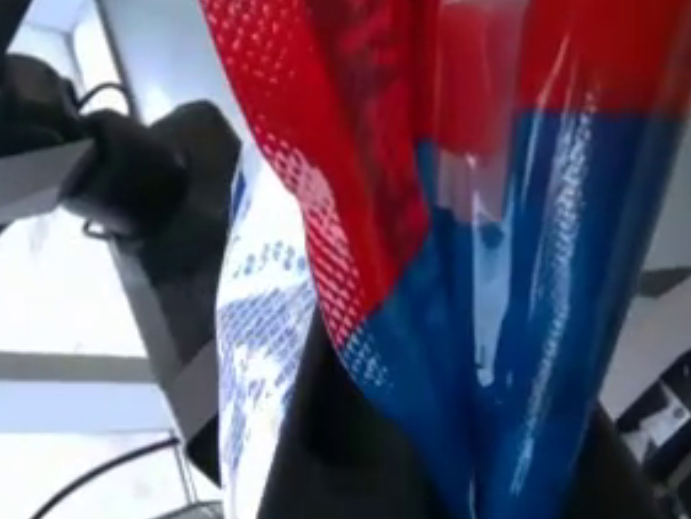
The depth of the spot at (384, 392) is 7.2 cm.
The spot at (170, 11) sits 239.7 cm from the camera.
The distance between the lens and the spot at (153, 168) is 60.3 cm.
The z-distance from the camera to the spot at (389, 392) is 7.1 cm.
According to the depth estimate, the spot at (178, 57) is 232.5 cm from the camera.
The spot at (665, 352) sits 98.0 cm from the camera.
